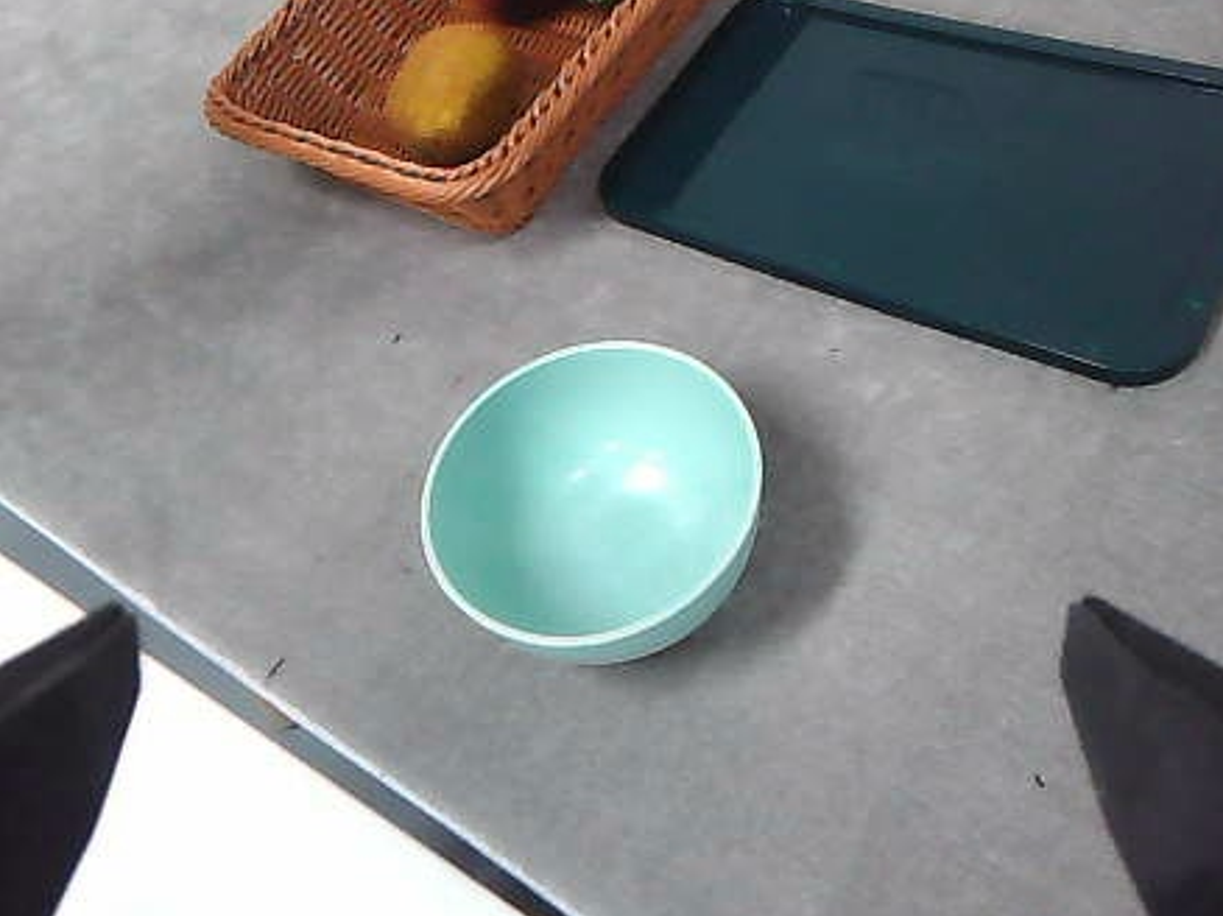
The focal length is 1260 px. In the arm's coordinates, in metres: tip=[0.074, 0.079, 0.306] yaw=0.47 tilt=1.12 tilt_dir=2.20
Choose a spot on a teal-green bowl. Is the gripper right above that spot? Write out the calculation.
Teal-green bowl: pixel (593, 484)
Going straight down, the gripper lands: below the image
Gap right in the image ~ -0.092 m
Gap up in the image ~ 0.219 m
Image right, in the arm's axes = (cos(yaw), sin(yaw)) = (cos(0.47), sin(0.47)) = (0.892, 0.453)
Image up, in the arm's axes = (-sin(yaw), cos(yaw)) = (-0.453, 0.892)
Move = gap right * image right + gap up * image up = -0.092 * (0.892, 0.453) + 0.219 * (-0.453, 0.892) = (-0.181, 0.154) m
Goal = tip + move = (0.074, 0.079) + (-0.181, 0.154) = (-0.107, 0.233) m
Distance to move = sqrt((-0.181)**2 + 0.154**2) = 0.238 m
Lined up (within 0.02 m)? 0.238 >= 0.02, so no
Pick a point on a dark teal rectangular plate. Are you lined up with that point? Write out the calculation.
Dark teal rectangular plate: pixel (1054, 202)
Going straight down, the gripper lands: below the image
Gap right in the image ~ 0.102 m
Gap up in the image ~ 0.324 m
Image right, in the arm's axes = (cos(yaw), sin(yaw)) = (cos(0.47), sin(0.47)) = (0.892, 0.453)
Image up, in the arm's axes = (-sin(yaw), cos(yaw)) = (-0.453, 0.892)
Move = gap right * image right + gap up * image up = 0.102 * (0.892, 0.453) + 0.324 * (-0.453, 0.892) = (-0.056, 0.335) m
Goal = tip + move = (0.074, 0.079) + (-0.056, 0.335) = (0.018, 0.414) m
Distance to move = sqrt((-0.056)**2 + 0.335**2) = 0.340 m
Lined up (within 0.02 m)? 0.340 >= 0.02, so no
